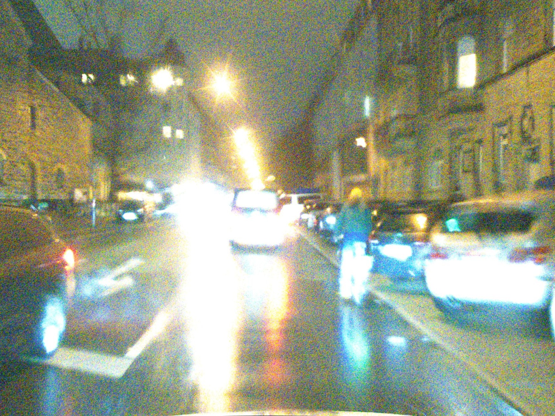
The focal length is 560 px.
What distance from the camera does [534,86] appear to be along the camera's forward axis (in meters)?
18.0

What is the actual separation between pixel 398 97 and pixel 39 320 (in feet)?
104

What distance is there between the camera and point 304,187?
37165 millimetres

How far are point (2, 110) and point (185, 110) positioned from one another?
44.4m

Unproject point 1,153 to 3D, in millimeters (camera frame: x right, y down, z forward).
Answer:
(-16573, -3161, 33375)

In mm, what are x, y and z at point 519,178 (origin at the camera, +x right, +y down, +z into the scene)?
(8235, -953, 19252)

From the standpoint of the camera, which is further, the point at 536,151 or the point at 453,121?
the point at 453,121

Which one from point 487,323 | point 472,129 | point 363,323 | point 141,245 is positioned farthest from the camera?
point 472,129

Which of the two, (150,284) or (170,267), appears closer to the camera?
(150,284)

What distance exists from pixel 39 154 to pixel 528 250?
119 ft

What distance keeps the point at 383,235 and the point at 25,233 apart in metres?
6.31

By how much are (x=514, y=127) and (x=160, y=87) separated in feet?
205

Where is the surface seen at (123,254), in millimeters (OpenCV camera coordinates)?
(-4311, 1241, 15602)

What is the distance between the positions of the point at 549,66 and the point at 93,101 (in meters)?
68.8

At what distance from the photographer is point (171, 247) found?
18.1 m

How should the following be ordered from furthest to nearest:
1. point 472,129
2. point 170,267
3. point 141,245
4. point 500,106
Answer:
point 472,129
point 500,106
point 141,245
point 170,267

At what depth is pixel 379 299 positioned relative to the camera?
9.17 m

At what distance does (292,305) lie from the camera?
8481 millimetres

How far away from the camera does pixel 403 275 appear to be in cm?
968

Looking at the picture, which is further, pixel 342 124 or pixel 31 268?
pixel 342 124

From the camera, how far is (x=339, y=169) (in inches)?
2622

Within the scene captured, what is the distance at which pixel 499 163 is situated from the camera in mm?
21107

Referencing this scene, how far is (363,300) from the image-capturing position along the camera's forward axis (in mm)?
8810
